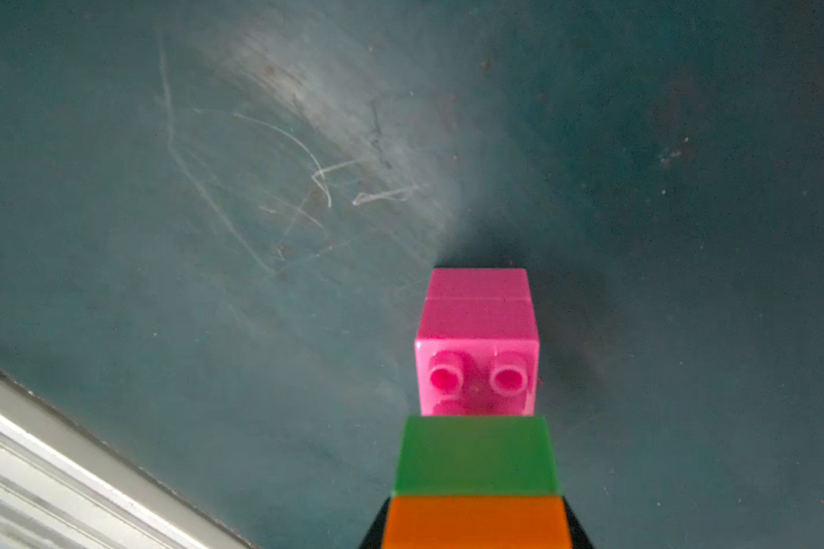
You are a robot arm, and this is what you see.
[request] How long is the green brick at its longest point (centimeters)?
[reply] 3.1 cm
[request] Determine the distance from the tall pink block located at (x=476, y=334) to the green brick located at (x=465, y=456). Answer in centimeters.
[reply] 3.0 cm
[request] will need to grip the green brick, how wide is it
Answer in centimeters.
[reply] 1.6 cm
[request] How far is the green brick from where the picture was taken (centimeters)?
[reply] 7.9 cm
